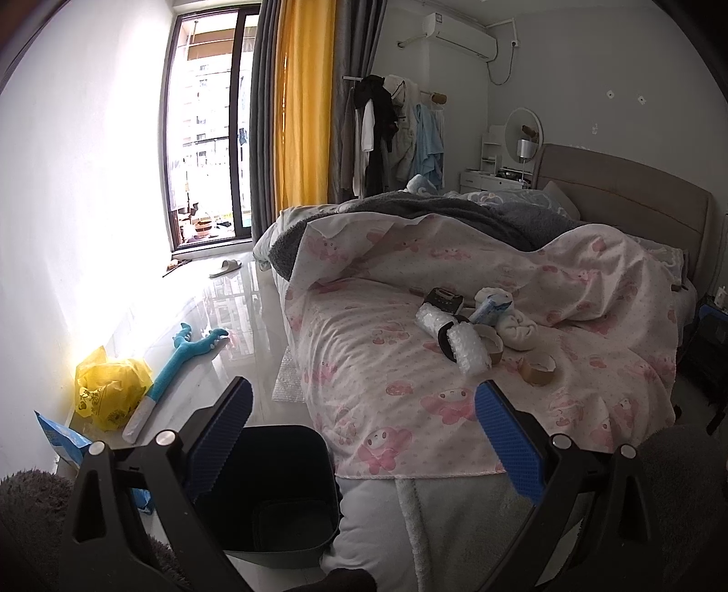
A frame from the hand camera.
Tell me how far into the scene the dark bin at <273, 492> sits, measured from the camera. I need it in cm. 50.6 cm
How far does the camera sit from point <236, 322>, in cm? 120.8 cm
Which is further into the scene, point <422, 472> or point <547, 121>? Point <547, 121>
What's the camera's distance to point <422, 121>, in cm? 181.8 cm
Find the depth of point <499, 251>. I need it in cm. 49.3 cm
Estimate depth: point <487, 243>. I need it in cm. 52.6 cm
